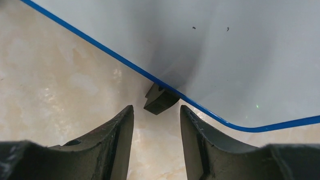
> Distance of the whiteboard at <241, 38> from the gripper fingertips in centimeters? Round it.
9
